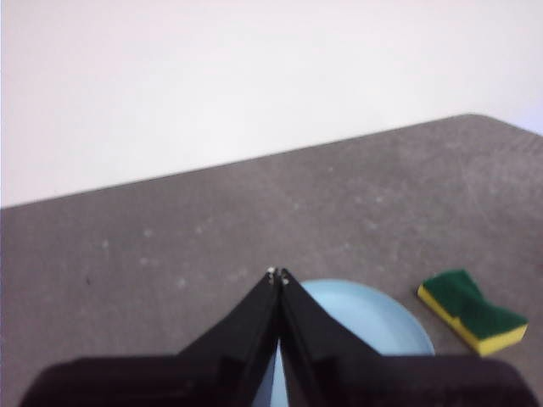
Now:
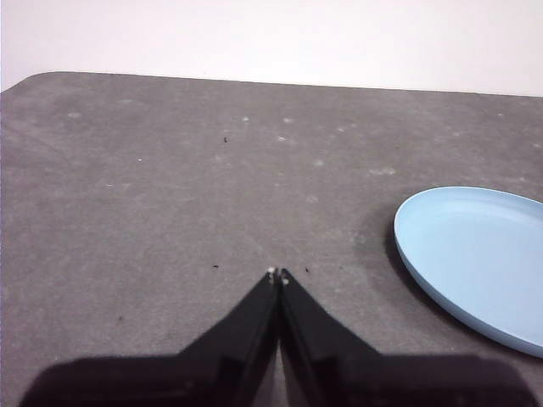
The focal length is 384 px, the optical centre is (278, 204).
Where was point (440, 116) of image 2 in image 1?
[283, 186]
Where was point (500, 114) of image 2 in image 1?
[330, 169]
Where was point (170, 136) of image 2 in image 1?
[30, 294]
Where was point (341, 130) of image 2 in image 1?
[199, 230]
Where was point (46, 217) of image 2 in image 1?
out of view
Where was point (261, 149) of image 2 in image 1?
[126, 282]
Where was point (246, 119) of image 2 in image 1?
[106, 243]
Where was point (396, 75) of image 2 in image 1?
[241, 148]
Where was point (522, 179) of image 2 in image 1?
[346, 245]
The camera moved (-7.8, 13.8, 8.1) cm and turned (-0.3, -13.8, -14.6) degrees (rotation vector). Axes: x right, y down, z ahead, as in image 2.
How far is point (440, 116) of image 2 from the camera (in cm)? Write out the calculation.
Match in image 1: (283, 186)
Lens distortion: small
Without the rotation = (283, 186) rotated by (0.3, 13.8, 14.6) degrees = (381, 197)
Disparity in y = 197 − 116 = 81 px
Pixels from centre = 197 − 204 = -7 px
Depth = (focal length × move down − pixels from centre × move ahead) ÷ disparity = (384 × 13.8 − (-7) × 8.1) ÷ 81 = (5299.2 − (-56.7)) ÷ 81 = 5355.9 ÷ 81 = 66.1 cm
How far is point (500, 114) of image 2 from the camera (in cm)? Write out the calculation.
Match in image 1: (330, 169)
Lens distortion: small
Without the rotation = (330, 169) rotated by (0.3, 13.8, 14.6) degrees = (437, 192)
Disparity in y = 192 − 114 = 78 px
Pixels from centre = 192 − 204 = -12 px
Depth = (focal length × move down − pixels from centre × move ahead) ÷ disparity = (384 × 13.8 − (-12) × 8.1) ÷ 78 = (5299.2 − (-97.2)) ÷ 78 = 5396.4 ÷ 78 = 69.2 cm
